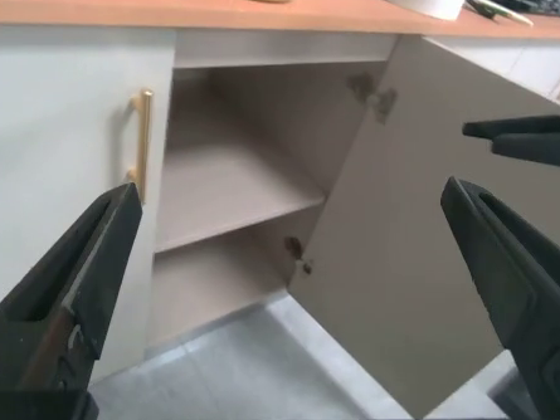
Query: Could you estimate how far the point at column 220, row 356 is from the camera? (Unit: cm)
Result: 95.5
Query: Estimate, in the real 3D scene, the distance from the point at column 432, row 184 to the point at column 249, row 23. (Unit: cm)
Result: 39.2
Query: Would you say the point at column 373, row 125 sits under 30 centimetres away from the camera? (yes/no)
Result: no
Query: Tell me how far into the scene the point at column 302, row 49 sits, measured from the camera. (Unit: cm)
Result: 51.8
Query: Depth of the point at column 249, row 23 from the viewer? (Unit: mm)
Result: 432
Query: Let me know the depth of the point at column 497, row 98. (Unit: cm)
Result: 56.2
